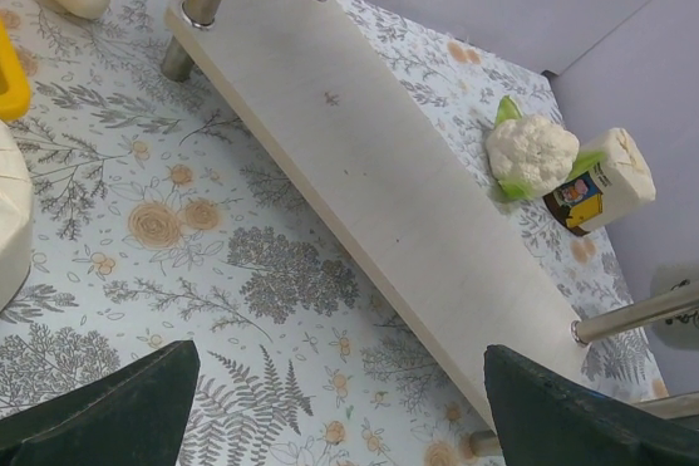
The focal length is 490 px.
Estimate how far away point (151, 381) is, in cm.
11.5
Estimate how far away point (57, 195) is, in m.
0.353
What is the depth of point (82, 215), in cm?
35.8
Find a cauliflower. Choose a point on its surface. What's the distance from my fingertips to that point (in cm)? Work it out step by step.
Where the fingertips would meet: at (339, 354), depth: about 14.9 cm
Cauliflower: at (531, 151), depth: about 63.2 cm
Forward = object depth - fingertip depth = 63.2 - 14.9 = 48.3 cm
Right of the fingertips: about 24.3 cm
Down from the fingertips: about -20.3 cm
Straight-line distance = sqrt(forward^2 + right^2 + down^2) = sqrt(48.3^2 + 24.3^2 + (-20.3)^2) = 57.8 cm
